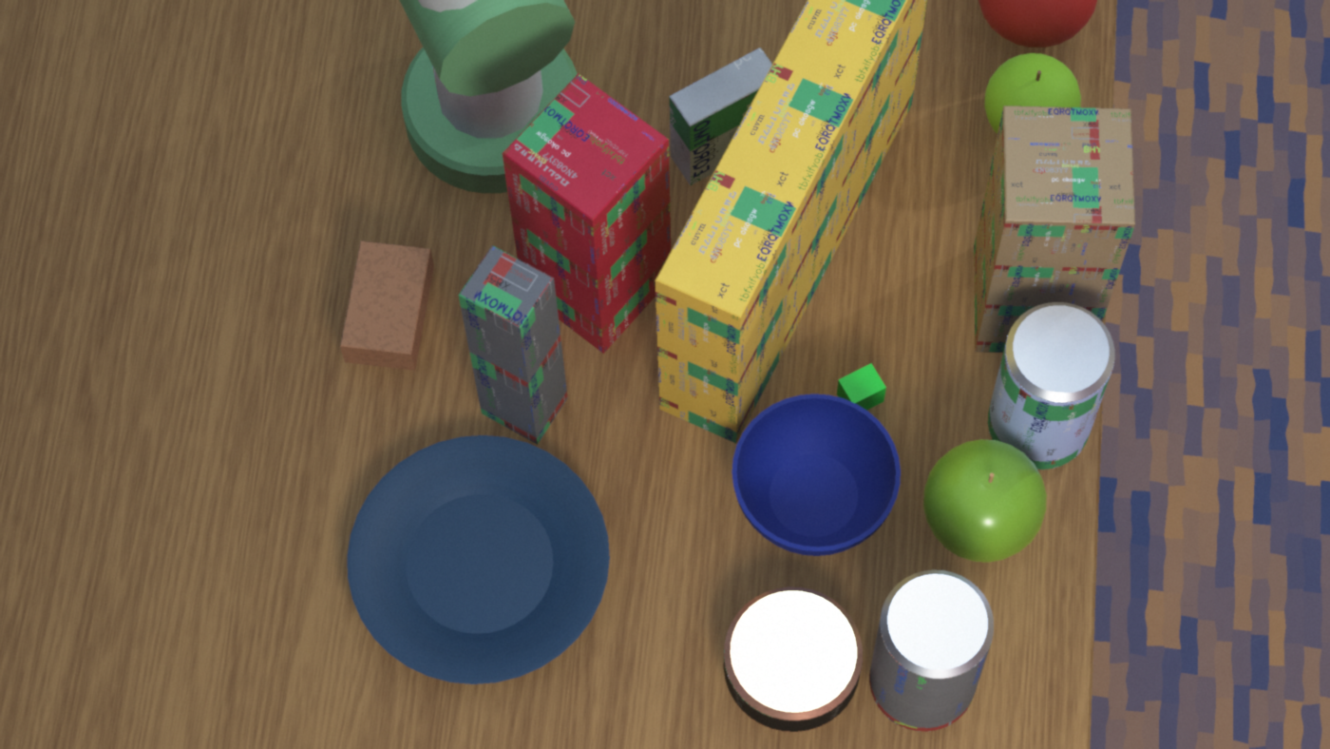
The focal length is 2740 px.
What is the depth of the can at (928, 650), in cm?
158.0
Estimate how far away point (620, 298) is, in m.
1.746
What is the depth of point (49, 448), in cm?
176.9
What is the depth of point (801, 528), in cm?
173.6
